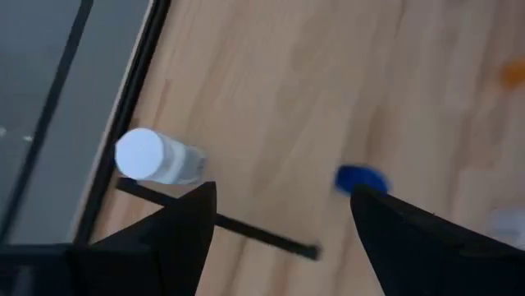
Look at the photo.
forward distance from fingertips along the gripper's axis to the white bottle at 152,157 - 8.9 centimeters
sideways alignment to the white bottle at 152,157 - Left: 9.5 centimeters
